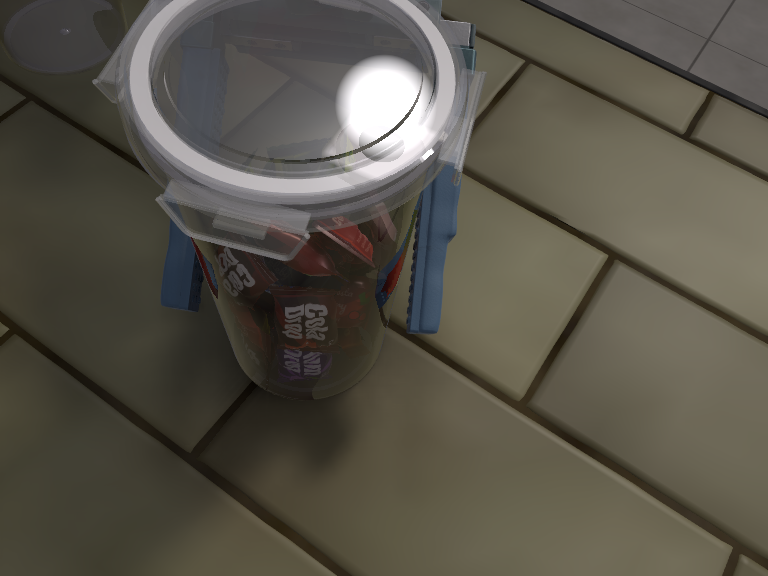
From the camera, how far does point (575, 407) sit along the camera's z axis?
0.989 feet

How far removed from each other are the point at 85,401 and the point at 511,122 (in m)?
0.259

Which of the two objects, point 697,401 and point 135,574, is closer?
point 135,574

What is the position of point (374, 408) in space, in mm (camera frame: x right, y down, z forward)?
(-4, 51, 294)

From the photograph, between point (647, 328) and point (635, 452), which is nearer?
point (635, 452)

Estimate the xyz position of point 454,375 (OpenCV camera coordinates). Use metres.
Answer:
(0.031, 0.039, 0.305)

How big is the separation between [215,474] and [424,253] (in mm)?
122

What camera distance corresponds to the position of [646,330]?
0.324 meters

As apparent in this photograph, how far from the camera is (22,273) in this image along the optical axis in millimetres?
315

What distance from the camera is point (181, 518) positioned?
10.48 inches

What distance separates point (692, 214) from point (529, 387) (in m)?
0.139

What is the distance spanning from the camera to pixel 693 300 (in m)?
0.335

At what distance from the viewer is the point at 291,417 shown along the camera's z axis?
0.290m

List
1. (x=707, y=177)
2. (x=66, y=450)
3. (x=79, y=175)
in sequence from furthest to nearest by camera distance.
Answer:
1. (x=707, y=177)
2. (x=79, y=175)
3. (x=66, y=450)

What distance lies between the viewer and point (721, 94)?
0.409 meters

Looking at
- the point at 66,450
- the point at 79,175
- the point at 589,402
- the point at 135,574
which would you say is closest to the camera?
the point at 135,574

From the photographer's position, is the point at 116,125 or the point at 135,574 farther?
the point at 116,125

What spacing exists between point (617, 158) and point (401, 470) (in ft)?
0.693

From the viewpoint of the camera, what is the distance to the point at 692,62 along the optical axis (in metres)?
1.568

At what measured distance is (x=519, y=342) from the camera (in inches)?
12.42

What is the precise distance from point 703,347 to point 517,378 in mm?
91

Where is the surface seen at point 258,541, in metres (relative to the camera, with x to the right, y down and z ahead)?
(-0.048, 0.097, 0.264)

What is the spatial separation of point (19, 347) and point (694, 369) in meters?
0.299
